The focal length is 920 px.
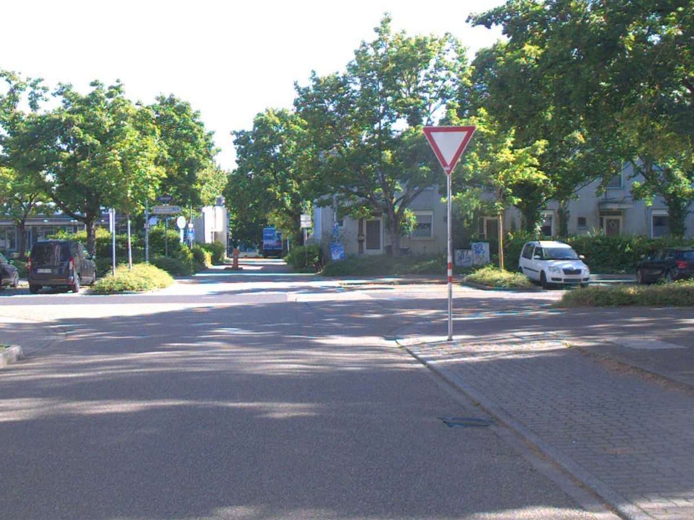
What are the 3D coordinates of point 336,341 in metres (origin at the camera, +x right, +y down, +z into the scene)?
(-0.17, 1.24, 14.73)

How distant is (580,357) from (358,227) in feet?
134

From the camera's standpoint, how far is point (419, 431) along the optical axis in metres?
7.70

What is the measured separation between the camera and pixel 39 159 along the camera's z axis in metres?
36.9

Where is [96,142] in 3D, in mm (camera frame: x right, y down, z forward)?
(-10297, -4609, 37283)

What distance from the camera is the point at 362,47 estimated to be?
4344 centimetres

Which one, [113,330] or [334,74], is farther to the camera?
[334,74]

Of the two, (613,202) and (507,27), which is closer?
(507,27)

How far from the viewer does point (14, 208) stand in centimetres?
5965

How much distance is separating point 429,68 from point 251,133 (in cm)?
3840

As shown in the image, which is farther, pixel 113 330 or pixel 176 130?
pixel 176 130

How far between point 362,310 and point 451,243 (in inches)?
894

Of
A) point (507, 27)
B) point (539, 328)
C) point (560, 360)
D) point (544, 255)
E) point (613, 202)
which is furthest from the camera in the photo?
point (613, 202)

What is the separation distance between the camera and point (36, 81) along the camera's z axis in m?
41.1

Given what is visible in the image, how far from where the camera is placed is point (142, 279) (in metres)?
32.3

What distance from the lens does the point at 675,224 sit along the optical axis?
44.8 m

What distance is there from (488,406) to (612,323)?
24.2ft

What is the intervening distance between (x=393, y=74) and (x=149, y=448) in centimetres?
3498

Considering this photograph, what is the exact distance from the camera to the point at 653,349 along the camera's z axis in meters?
11.8

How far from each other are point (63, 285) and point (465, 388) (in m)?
25.2

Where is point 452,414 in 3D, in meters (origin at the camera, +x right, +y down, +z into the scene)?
(0.97, 1.35, 8.57)

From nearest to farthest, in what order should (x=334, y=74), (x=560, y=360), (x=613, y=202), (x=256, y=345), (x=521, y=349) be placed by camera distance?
1. (x=560, y=360)
2. (x=521, y=349)
3. (x=256, y=345)
4. (x=334, y=74)
5. (x=613, y=202)

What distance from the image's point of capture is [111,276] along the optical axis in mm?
32604
